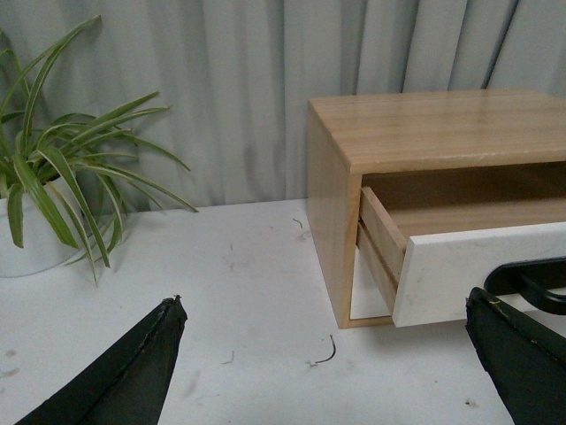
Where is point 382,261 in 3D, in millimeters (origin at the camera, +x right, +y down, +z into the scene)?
(82, 36, 290)

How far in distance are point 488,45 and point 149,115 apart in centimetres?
55.8

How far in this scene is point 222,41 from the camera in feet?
1.731

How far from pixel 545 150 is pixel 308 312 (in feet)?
0.991

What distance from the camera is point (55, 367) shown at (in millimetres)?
381

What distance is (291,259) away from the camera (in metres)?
0.533

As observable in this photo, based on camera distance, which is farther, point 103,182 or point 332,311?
point 103,182

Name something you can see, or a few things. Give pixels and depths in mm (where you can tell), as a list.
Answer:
- black handle [536,280]: 246 mm
- drawer [468,265]: 238 mm
- table [221,283]: 493 mm
- box [424,128]
- curtain [230,88]: 565 mm

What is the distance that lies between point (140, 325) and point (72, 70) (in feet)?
1.895

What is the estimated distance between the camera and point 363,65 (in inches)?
21.98

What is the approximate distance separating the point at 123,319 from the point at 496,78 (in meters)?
0.683

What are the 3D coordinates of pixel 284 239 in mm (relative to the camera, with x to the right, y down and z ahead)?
(3, 36, 578)

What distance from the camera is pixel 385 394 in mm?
345

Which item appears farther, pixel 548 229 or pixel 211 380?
pixel 211 380

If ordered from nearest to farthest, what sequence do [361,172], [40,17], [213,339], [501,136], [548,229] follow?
[548,229], [361,172], [501,136], [213,339], [40,17]

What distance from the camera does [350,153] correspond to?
331 mm

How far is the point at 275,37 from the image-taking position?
535mm

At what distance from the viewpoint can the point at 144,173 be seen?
0.624 metres
